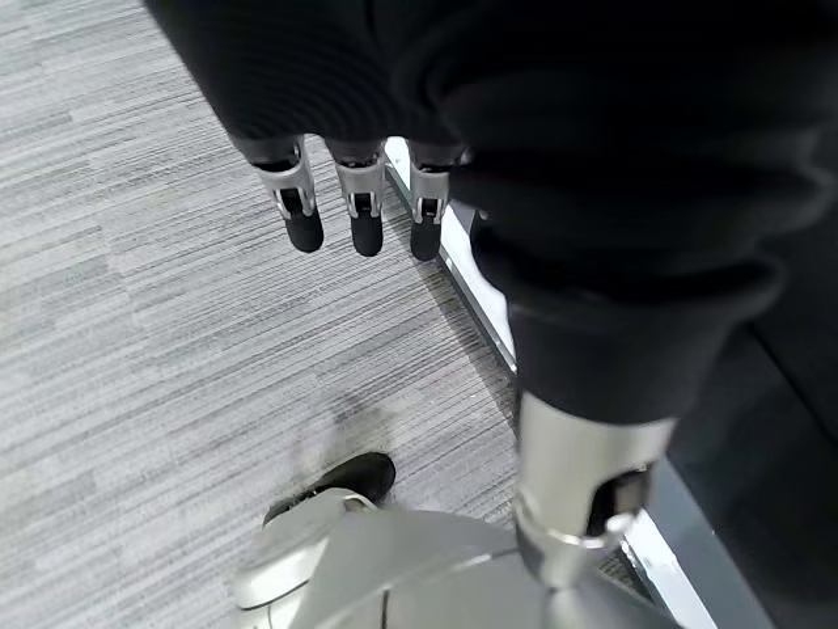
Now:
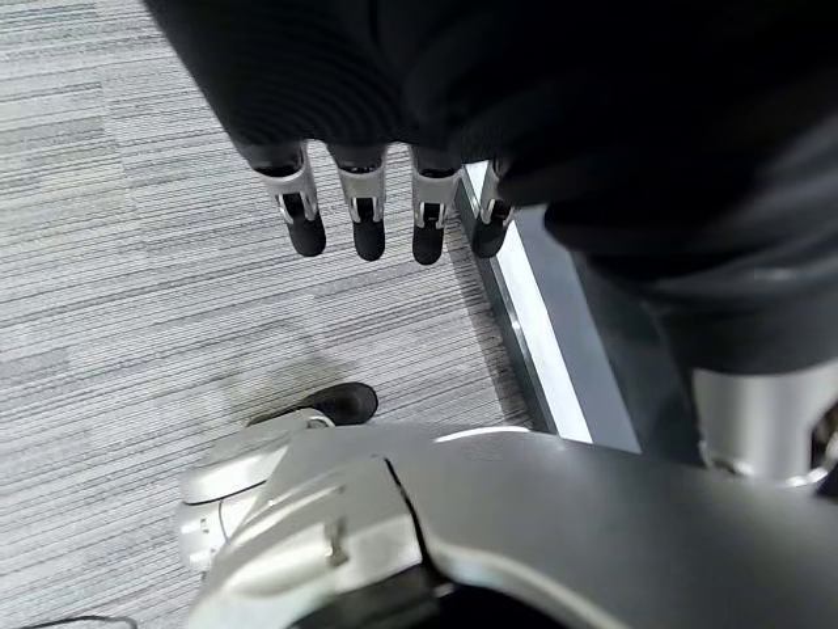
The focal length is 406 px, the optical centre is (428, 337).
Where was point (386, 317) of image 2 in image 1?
[390, 380]
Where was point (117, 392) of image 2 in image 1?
[142, 506]
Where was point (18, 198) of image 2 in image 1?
[38, 341]
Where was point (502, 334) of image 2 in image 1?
[508, 375]
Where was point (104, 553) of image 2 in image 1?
out of view
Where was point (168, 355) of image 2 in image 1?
[186, 460]
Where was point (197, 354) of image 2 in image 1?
[212, 454]
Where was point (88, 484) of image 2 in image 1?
[123, 604]
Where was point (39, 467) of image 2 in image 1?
[75, 595]
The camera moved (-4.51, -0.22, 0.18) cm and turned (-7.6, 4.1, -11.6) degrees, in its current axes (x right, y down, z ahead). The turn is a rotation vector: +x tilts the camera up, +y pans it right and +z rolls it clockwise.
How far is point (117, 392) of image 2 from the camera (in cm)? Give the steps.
Match in image 1: (142, 506)
Lens distortion: small
With the camera's turn undone = (142, 506) rotated by (7.6, -4.1, 11.6) degrees = (84, 390)
Shift in x = 84 - 117 = -33 px
Pixels from centre = 84 - 428 = -344 px
Depth = (focal length * move right - pixels from centre * move ahead) / shift = (406 * (-4.51) - (-344) * 0.18) / (-33) = (-1831.06 - (-61.92)) / (-33) = -1769.14 / (-33) = 53.6 cm
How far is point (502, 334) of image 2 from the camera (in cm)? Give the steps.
Match in image 1: (508, 375)
Lens distortion: small
With the camera's turn undone = (508, 375) rotated by (7.6, -4.1, 11.6) degrees = (474, 333)
Shift in x = 474 - 502 = -28 px
Pixels from centre = 474 - 428 = 46 px
Depth = (focal length * move right - pixels from centre * move ahead) / shift = (406 * (-4.51) - 46 * 0.18) / (-28) = (-1831.06 - 8.28) / (-28) = -1839.34 / (-28) = 65.7 cm
